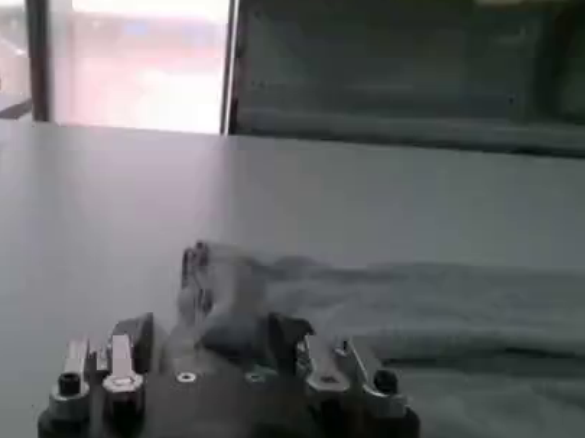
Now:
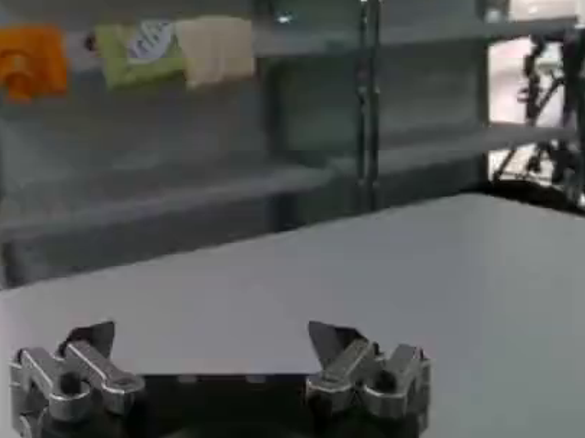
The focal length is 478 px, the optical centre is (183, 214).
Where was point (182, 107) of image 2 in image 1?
[442, 36]
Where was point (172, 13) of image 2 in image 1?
out of view
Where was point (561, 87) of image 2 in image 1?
out of view
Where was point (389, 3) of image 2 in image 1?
out of view
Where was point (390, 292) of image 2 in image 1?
out of view
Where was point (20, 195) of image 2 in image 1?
[255, 91]
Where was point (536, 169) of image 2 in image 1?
out of view
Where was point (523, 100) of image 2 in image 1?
out of view
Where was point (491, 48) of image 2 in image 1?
out of view
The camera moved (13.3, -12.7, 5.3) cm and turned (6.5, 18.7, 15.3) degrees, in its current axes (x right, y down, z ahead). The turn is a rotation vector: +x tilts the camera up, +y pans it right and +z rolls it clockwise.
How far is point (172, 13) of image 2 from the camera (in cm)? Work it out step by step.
Same point in image 1: out of view, so can't triangulate
Depth by eye ≈ 150.4 cm
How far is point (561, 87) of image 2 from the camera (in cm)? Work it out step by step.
Same point in image 1: out of view, so can't triangulate
Depth by eye ≈ 188.3 cm
